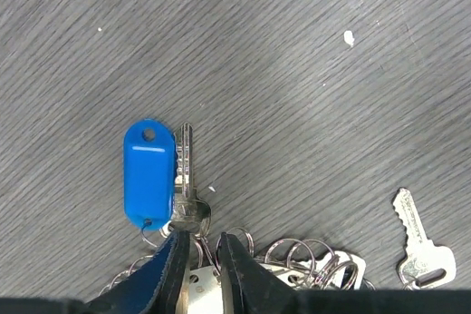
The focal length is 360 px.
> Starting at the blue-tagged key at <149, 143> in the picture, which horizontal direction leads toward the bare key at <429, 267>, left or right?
right
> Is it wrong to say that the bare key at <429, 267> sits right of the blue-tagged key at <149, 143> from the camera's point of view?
no
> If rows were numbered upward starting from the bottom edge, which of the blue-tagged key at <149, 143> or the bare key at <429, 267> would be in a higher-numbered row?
the blue-tagged key
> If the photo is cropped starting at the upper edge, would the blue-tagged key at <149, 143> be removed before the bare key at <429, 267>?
yes
